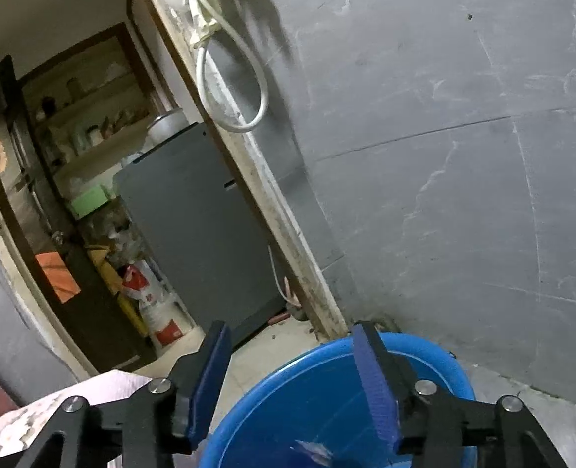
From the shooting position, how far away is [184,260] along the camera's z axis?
106.9cm

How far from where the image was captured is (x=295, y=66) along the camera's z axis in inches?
23.83

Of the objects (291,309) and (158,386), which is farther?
(291,309)

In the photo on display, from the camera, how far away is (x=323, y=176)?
76.6cm

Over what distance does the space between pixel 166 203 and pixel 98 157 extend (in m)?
1.106

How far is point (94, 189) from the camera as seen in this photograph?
1559 mm

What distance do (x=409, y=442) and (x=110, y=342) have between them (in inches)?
65.80

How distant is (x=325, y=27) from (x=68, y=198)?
182.2 cm

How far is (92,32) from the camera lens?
1.457 metres

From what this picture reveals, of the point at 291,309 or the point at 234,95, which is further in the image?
the point at 291,309

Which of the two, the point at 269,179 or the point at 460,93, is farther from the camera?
the point at 269,179

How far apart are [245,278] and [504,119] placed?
40.87 inches

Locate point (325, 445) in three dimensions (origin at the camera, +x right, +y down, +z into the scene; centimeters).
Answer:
(5.1, 28.6, 33.8)

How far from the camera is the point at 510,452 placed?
0.044 m

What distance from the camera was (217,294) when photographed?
3.726 feet

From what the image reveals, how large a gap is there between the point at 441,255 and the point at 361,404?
350 millimetres

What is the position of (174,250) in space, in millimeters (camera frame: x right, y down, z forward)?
(-412, 56, 1050)

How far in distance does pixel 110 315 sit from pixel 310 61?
144.1 cm

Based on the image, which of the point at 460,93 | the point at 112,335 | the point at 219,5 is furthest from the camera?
the point at 112,335

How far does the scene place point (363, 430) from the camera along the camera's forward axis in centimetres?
34.4

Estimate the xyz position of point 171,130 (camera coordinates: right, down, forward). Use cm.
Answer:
(-48.2, -43.3, 115.6)

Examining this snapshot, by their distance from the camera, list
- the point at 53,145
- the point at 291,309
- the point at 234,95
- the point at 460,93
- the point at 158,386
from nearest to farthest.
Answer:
the point at 158,386 → the point at 460,93 → the point at 234,95 → the point at 291,309 → the point at 53,145

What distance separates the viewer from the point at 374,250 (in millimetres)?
748
